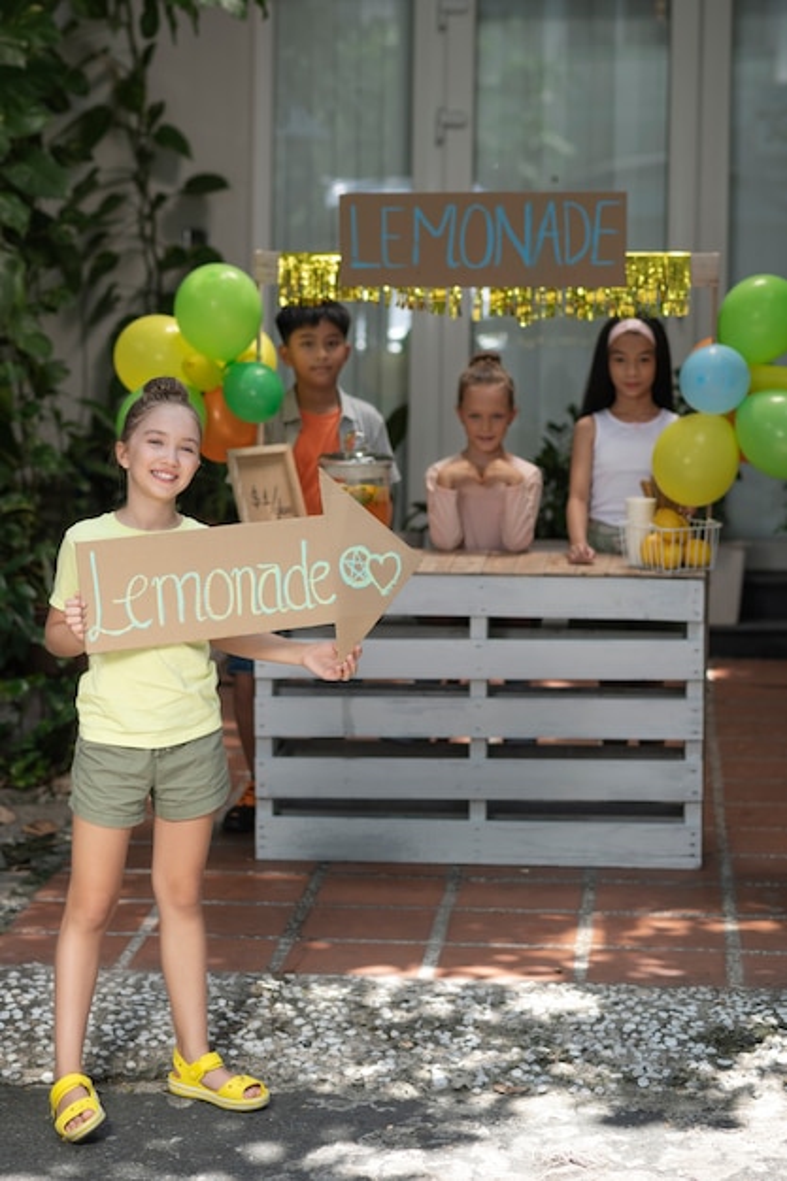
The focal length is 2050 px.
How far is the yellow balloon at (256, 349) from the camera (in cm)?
598.6
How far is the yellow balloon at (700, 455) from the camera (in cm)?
540.2
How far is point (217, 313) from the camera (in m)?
5.52
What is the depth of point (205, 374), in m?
5.74
